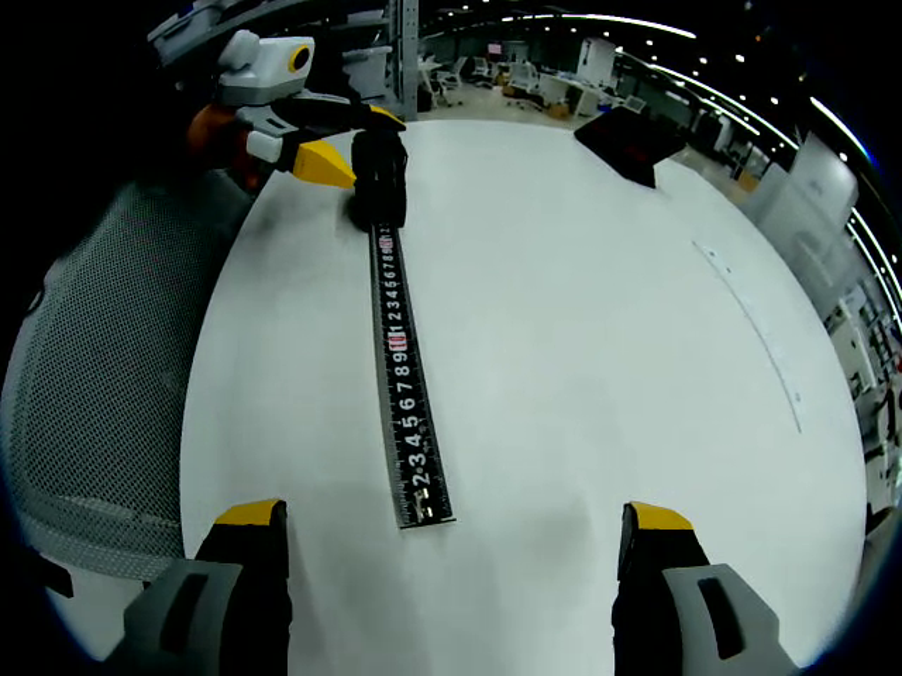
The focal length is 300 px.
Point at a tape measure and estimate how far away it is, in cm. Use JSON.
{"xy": [412, 447], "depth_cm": 14.1}
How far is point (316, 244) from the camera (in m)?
0.238
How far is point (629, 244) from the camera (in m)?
0.261
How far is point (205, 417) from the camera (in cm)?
15.0
